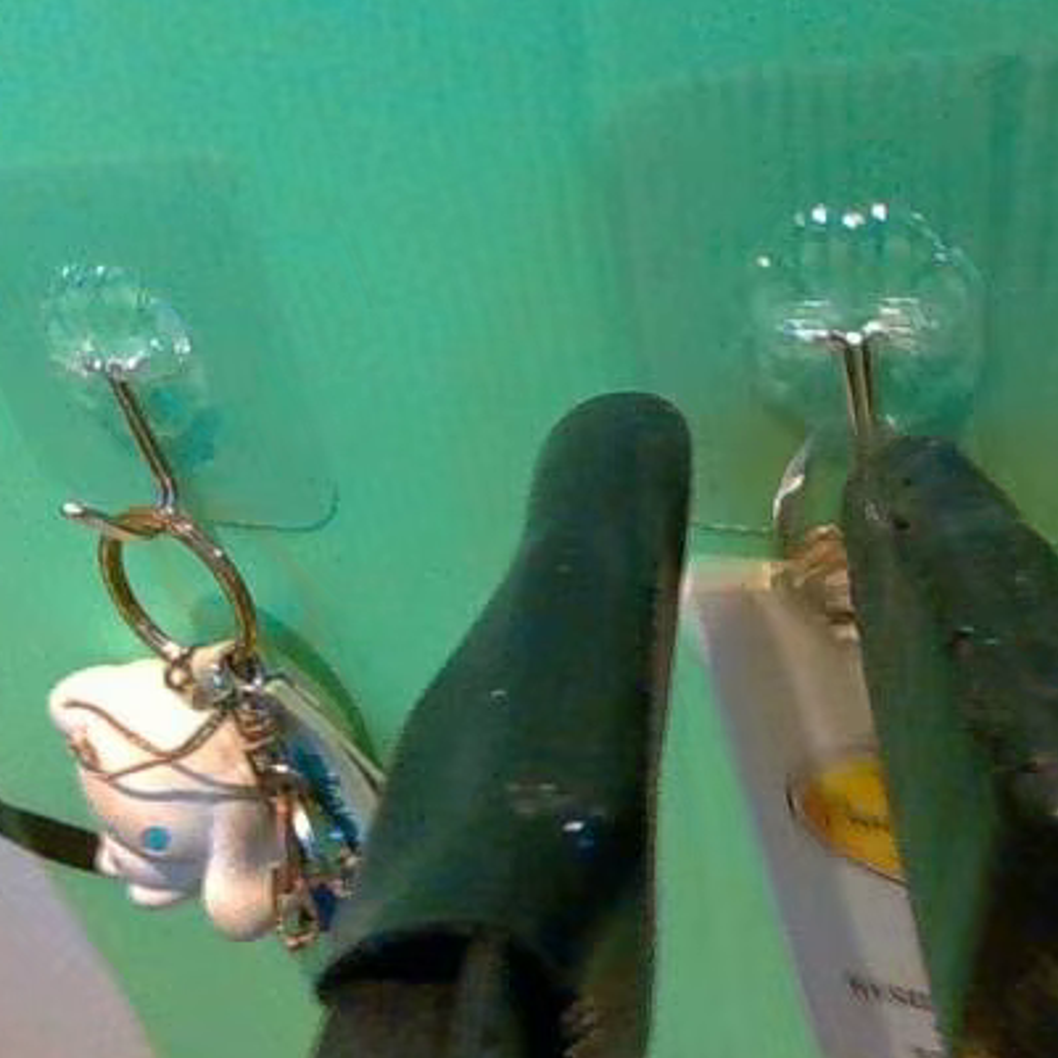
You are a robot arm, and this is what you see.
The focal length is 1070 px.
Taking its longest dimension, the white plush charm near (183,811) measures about 4 cm.
